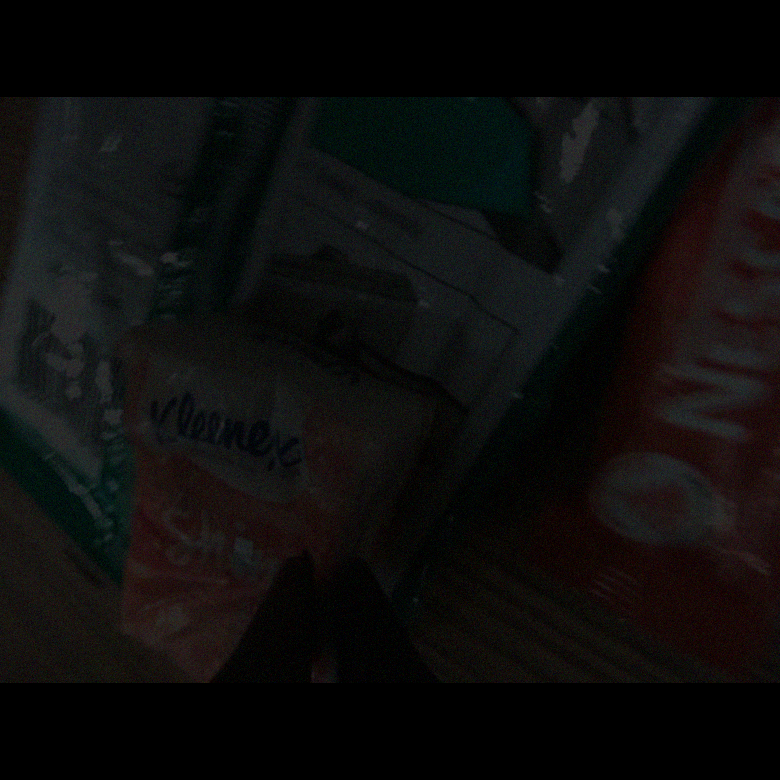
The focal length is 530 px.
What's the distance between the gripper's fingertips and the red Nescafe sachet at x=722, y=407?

0.067 metres.

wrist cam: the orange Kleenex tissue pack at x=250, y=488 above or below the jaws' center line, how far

0.019 metres up.

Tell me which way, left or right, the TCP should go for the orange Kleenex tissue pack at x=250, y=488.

Left.

